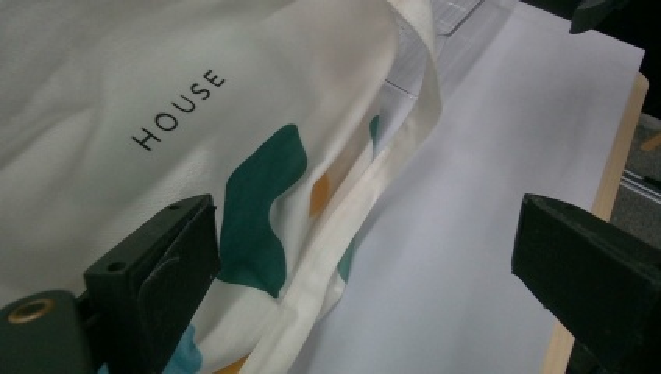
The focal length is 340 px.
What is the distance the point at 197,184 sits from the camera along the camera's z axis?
150mm

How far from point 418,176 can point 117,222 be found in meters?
0.240

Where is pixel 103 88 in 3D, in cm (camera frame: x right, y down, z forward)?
(-8.4, -3.7, 12.5)

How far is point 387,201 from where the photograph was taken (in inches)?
11.39

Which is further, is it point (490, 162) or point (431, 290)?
point (490, 162)

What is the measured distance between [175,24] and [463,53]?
13.92 inches

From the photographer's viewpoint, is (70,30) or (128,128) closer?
(70,30)

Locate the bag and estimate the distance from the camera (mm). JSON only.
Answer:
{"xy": [156, 94], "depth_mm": 144}

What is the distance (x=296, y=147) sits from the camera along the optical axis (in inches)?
9.50

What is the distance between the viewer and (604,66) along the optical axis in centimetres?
42.0

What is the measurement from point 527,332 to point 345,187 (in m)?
0.171

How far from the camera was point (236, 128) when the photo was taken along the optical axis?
0.588ft

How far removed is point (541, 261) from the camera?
79mm

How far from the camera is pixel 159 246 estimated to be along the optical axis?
68 mm

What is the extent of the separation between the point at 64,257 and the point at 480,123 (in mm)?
349

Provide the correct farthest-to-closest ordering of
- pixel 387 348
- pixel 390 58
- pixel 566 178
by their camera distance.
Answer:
pixel 566 178 > pixel 390 58 > pixel 387 348

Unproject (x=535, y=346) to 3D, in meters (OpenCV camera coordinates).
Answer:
(0.147, 0.114, 0.241)

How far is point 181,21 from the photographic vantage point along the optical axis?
0.151m
